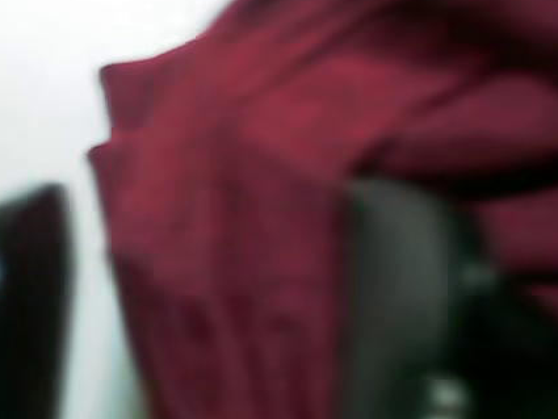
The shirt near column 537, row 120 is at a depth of 12.9 cm.
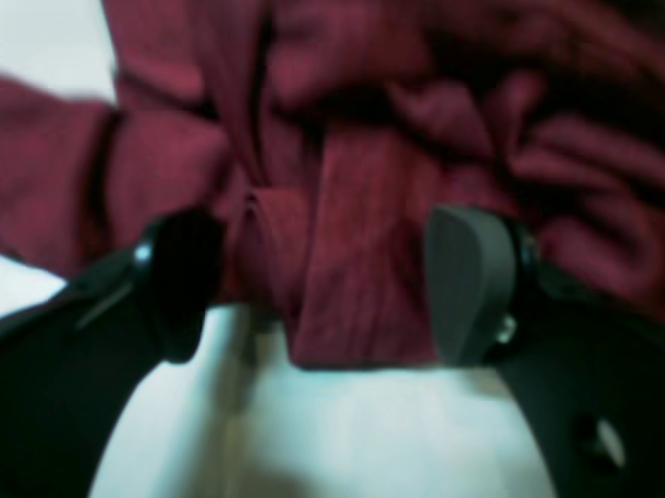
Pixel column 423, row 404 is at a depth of 12.1 cm.
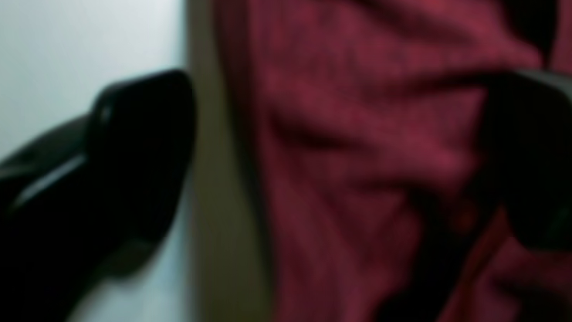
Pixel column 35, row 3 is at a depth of 10.2 cm.
